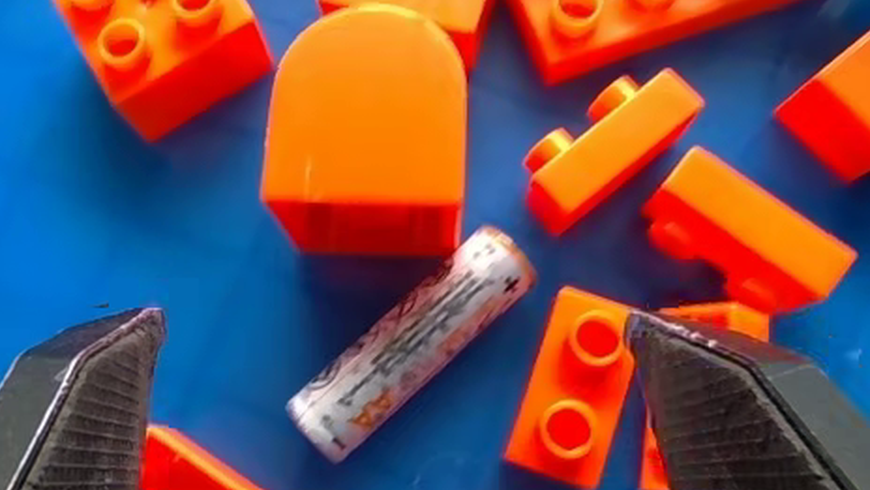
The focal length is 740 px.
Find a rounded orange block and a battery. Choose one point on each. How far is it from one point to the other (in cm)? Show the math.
Rounded orange block: at (362, 175), depth ≈ 11.4 cm
Battery: at (480, 282), depth ≈ 12.0 cm
Difference across the image ≈ 2.5 cm
Depth difference = 12.0 - 11.4 = 0.6 cm
Distance = √(difference across the image² + depth difference²) = √(2.5² + 0.6²) = 2.6 cm
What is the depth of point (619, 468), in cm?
13.0
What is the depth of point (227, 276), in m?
0.15
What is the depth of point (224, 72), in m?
0.15
